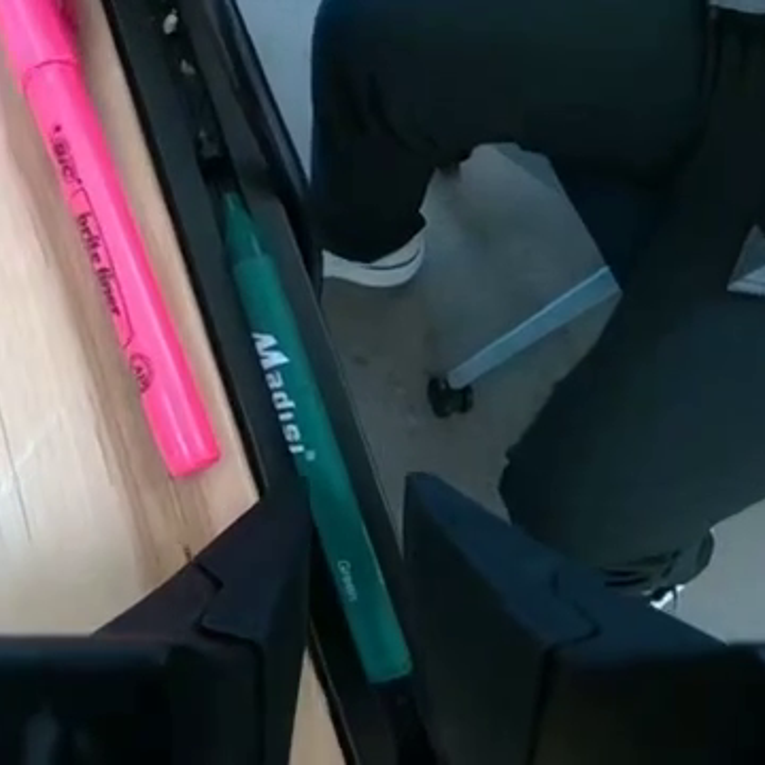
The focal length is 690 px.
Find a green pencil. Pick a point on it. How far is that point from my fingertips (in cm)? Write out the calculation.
Where the fingertips would meet: at (361, 510), depth ≈ 11.0 cm
Green pencil: at (304, 421), depth ≈ 11.7 cm
Ahead = object depth − fingertip depth = 11.7 − 11.0 = 0.7 cm
Right of the fingertips ≈ -0.9 cm
Down from the fingertips ≈ -1.4 cm
Total distance = √(ahead² + right² + down²) = √(0.7² + (-0.9)² + (-1.4)²) = 1.8 cm
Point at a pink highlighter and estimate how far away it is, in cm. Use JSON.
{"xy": [192, 428], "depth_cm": 10.8}
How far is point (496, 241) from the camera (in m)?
0.832
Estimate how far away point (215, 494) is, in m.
0.118
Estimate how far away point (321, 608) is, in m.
0.113
